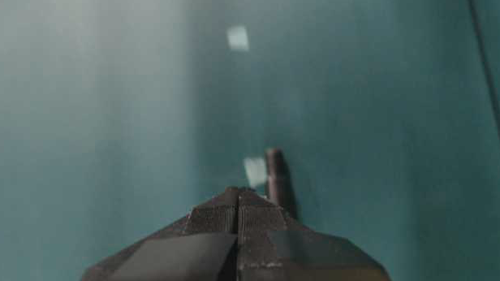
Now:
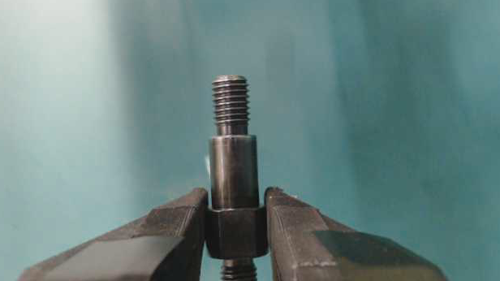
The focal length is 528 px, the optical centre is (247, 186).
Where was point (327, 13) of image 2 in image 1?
[308, 68]
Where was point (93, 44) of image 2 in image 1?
[160, 84]
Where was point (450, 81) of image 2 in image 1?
[385, 113]
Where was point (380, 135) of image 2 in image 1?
[340, 145]
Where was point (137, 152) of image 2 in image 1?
[186, 152]
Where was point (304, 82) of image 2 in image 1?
[293, 111]
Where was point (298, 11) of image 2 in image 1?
[290, 67]
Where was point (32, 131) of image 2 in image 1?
[120, 138]
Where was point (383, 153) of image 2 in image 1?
[342, 157]
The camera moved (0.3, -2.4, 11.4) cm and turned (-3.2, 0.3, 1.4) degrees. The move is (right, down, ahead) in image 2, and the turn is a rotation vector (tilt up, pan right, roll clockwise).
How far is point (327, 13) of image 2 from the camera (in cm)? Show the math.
Match in image 1: (308, 68)
Lens distortion: small
With the camera's turn undone = (308, 68) rotated by (3.2, -0.3, -1.4) degrees = (303, 35)
Shift in x = 303 - 327 = -24 px
Pixels from centre = 303 - 247 = 56 px
Depth = (focal length * move right - pixels from centre * move ahead) / shift = (528 * 0.3 - 56 * 11.4) / (-24) = (158.4 - 638.4) / (-24) = -480 / (-24) = 20.0 cm
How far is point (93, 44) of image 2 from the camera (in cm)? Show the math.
Match in image 1: (160, 84)
Lens distortion: small
With the camera's turn undone = (160, 84) rotated by (3.2, -0.3, -1.4) degrees = (153, 55)
Shift in x = 153 - 93 = 60 px
Pixels from centre = 153 - 247 = -94 px
Depth = (focal length * move right - pixels from centre * move ahead) / shift = (528 * 0.3 - (-94) * 11.4) / 60 = (158.4 - (-1071.6)) / 60 = 1230 / 60 = 20.5 cm
